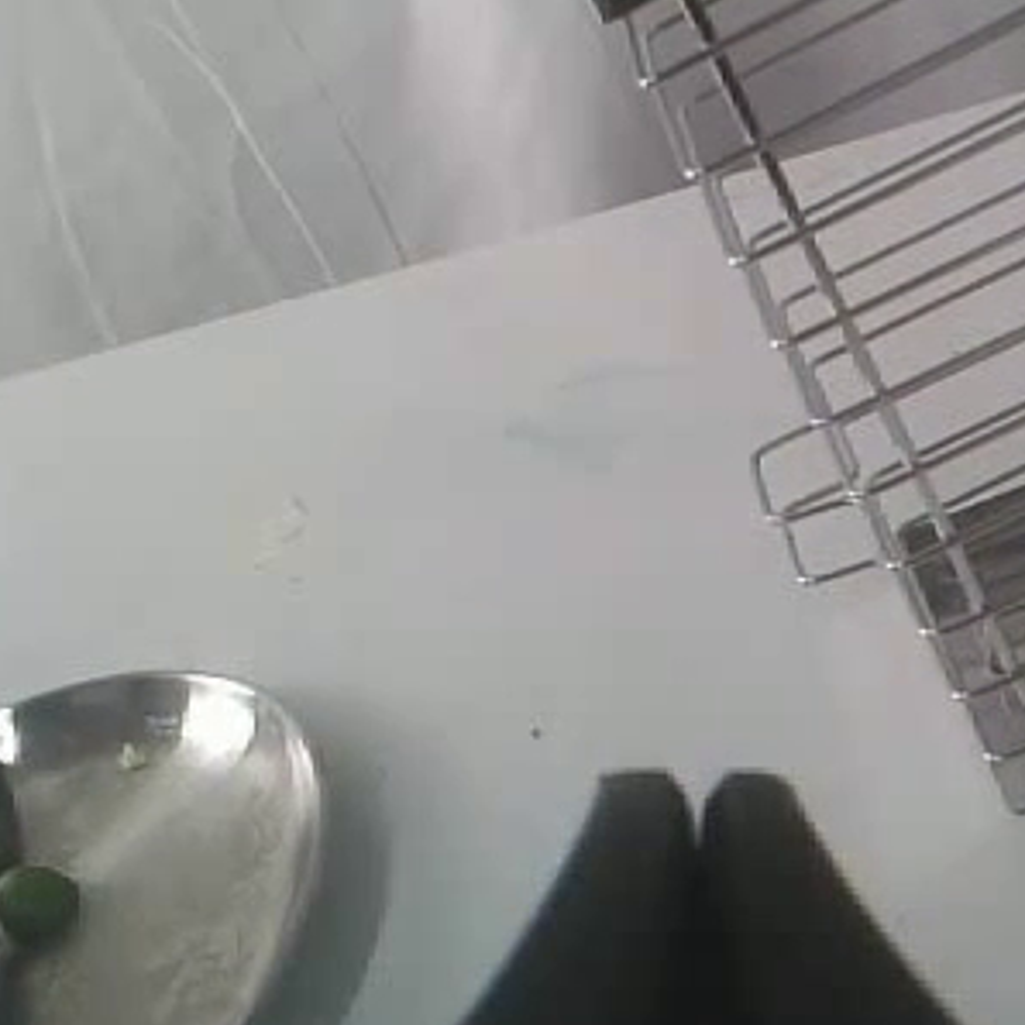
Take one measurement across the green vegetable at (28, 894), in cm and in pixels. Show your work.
Physical size ~ 2.5 cm
Endpoints: (5, 871), (63, 930)
Size in the image = sqrt((63 - 5)**2 + (930 - 871)**2) = 83 px
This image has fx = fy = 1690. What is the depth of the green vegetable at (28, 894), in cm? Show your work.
Distance from the camera = focal length * physical size / size in the image = 1690 * 2.5 / 83 = 50.9 cm
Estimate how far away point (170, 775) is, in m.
0.531
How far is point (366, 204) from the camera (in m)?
0.948
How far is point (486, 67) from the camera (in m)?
0.884
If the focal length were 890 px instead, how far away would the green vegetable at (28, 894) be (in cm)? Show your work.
Distance from the camera = focal length * physical size / size in the image = 890 * 2.5 / 83 = 26.8 cm
